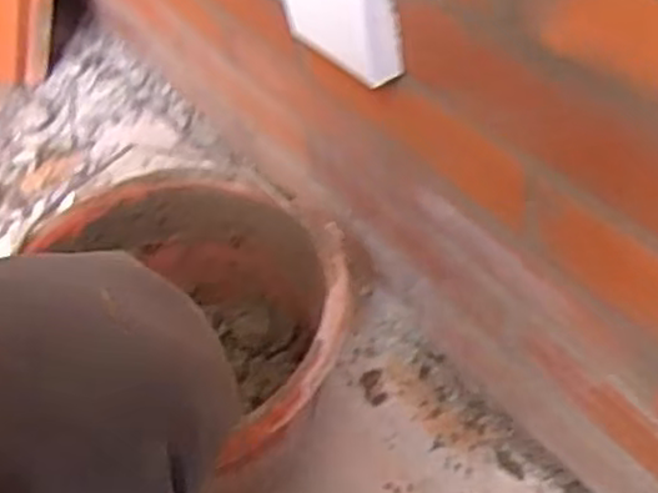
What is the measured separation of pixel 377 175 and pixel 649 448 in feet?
0.870

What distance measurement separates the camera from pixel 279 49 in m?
0.648

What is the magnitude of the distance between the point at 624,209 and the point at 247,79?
0.450 meters

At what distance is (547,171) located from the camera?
0.431 m

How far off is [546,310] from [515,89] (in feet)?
0.553

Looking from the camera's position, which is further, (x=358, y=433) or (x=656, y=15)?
(x=358, y=433)

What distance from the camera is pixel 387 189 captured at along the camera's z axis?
0.624 m

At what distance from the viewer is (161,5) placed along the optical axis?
889mm

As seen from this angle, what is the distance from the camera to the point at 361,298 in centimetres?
76.5

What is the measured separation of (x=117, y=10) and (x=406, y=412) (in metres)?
0.623

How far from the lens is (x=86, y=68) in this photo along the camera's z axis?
1.059 metres

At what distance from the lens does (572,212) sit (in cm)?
43.0

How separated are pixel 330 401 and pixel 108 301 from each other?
1.339 ft

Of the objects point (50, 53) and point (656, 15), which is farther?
point (50, 53)

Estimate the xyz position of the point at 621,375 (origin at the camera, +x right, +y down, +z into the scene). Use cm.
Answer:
(17.3, 7.6, 48.9)

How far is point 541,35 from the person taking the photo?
364mm

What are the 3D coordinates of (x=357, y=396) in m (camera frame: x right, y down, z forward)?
(0.025, 0.119, 0.688)

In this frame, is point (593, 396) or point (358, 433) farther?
point (358, 433)

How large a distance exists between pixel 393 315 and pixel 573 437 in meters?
0.201

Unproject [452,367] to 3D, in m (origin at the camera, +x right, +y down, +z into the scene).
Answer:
(0.103, 0.099, 0.694)

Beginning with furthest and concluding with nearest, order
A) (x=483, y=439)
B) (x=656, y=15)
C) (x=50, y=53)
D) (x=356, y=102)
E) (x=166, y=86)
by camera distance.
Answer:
1. (x=50, y=53)
2. (x=166, y=86)
3. (x=483, y=439)
4. (x=356, y=102)
5. (x=656, y=15)

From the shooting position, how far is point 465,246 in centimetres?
57.1

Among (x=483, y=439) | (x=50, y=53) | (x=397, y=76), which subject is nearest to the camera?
(x=397, y=76)
